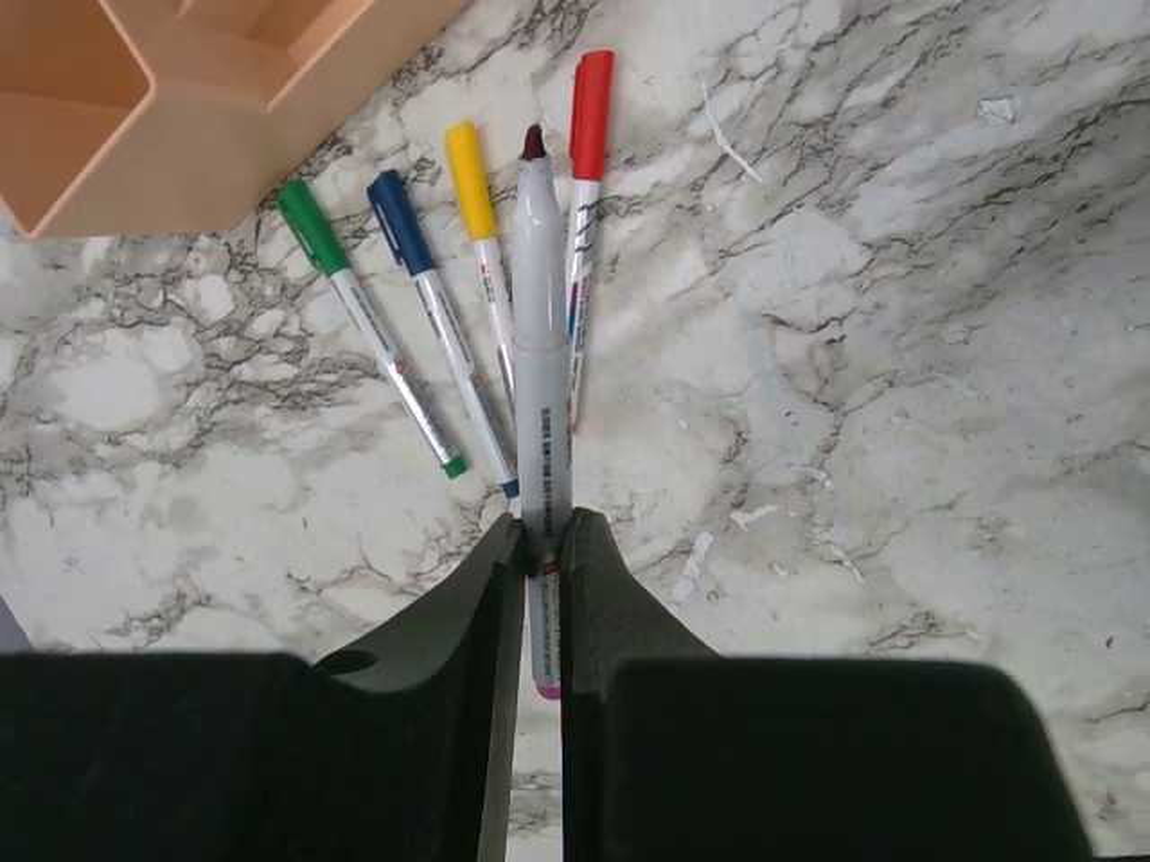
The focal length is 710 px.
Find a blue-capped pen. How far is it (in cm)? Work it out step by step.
Location: (389, 202)
Edge pixels: (379, 176), (511, 499)
Apparent size = sqrt((511 - 379)**2 + (499 - 176)**2) = 349 px
True size ~ 13.9 cm
Depth = focal length * true size / apparent size = 710 * 13.9 / 349 = 28.3 cm
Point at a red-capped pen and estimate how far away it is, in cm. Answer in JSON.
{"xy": [597, 67], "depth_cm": 23.6}
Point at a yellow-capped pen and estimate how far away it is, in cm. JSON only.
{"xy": [464, 157], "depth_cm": 26.1}
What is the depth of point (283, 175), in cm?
29.5
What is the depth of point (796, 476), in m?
0.265
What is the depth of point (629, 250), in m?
0.261
